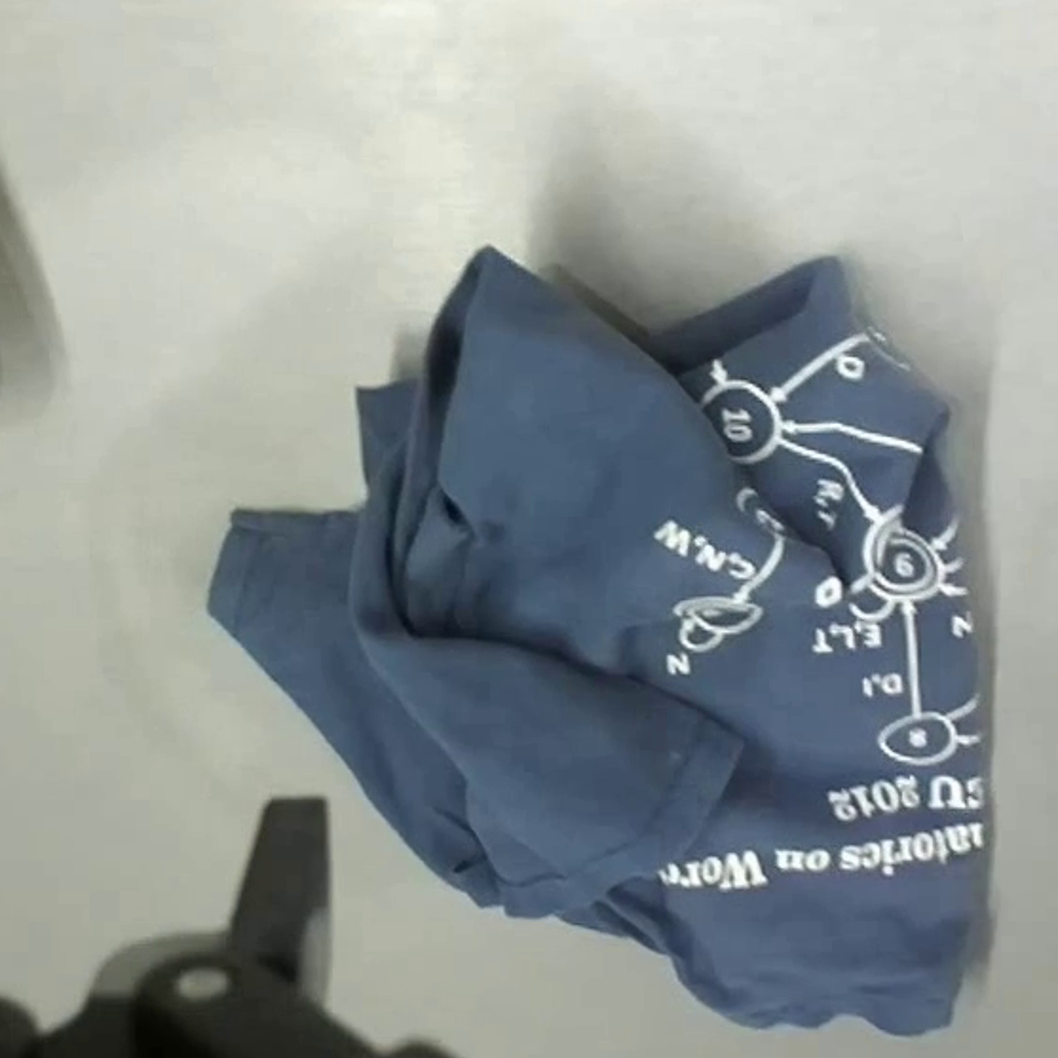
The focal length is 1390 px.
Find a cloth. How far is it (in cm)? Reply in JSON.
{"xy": [614, 641], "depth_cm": 47.5}
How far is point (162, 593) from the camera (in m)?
0.610
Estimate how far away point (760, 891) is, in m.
0.513
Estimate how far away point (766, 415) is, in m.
0.426
